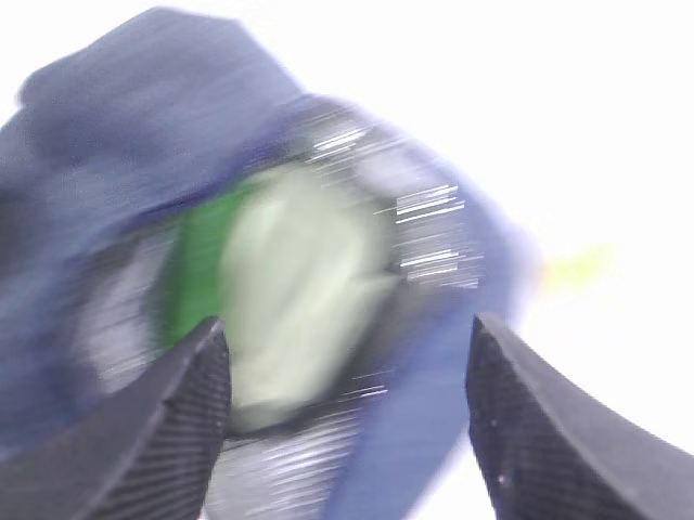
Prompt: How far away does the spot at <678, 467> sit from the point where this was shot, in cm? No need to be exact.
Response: The spot at <678, 467> sits about 7 centimetres away.

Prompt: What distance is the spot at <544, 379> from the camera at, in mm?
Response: Roughly 90 millimetres from the viewpoint.

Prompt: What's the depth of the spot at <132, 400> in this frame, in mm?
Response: 85 millimetres.

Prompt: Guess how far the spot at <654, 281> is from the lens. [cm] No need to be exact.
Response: 29 centimetres.

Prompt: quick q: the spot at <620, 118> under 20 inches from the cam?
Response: yes

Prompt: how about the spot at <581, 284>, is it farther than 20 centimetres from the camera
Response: yes

